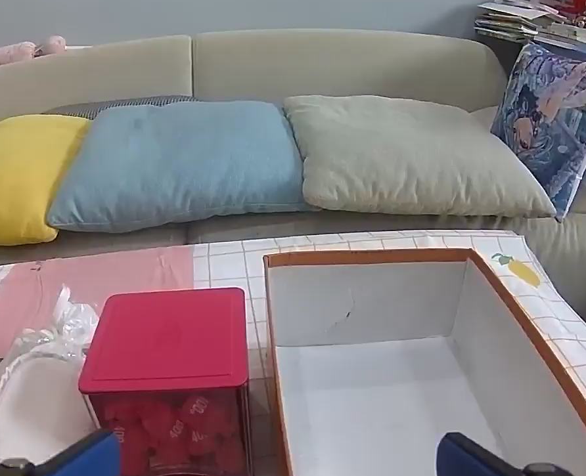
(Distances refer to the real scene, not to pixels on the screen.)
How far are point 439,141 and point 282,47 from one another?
0.72 metres

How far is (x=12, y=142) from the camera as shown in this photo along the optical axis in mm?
857

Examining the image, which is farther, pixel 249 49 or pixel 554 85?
pixel 249 49

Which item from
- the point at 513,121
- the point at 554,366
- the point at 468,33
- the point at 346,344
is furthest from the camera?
the point at 468,33

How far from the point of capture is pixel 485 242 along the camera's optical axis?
732 mm

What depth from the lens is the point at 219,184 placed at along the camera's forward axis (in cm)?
75.7

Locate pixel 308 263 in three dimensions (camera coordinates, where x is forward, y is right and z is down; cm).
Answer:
(46.5, 1.4, 2.4)

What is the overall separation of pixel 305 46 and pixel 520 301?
103.7cm

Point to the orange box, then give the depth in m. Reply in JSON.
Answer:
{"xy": [426, 401], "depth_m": 0.442}

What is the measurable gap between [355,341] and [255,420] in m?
0.15

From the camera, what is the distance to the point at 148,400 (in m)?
0.31

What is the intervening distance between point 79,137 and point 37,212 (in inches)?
10.42

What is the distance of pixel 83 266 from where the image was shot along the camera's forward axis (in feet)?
2.20

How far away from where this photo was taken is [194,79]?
52.71 inches

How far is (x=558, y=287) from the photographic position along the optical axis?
885mm

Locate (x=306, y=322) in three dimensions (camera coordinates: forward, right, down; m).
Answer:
(0.494, 0.014, 0.085)

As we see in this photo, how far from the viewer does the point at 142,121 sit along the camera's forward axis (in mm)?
901

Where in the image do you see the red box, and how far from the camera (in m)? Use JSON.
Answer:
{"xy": [172, 382], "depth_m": 0.308}

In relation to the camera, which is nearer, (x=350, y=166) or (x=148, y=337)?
(x=148, y=337)
